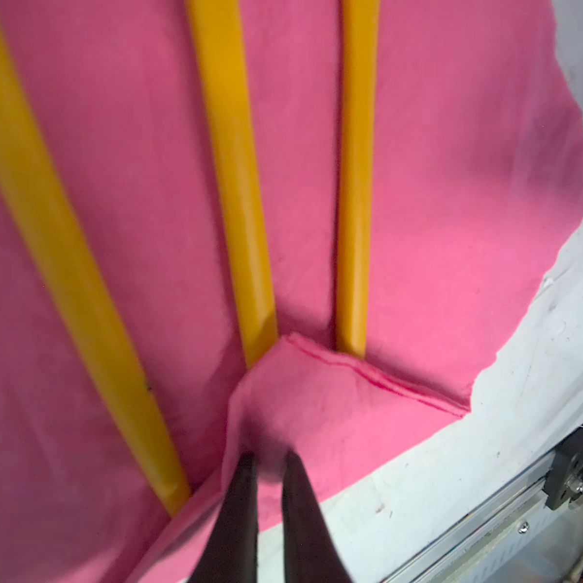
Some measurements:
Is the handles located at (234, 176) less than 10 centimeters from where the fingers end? yes
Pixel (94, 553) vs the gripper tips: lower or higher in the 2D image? lower
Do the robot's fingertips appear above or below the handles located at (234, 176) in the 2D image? below
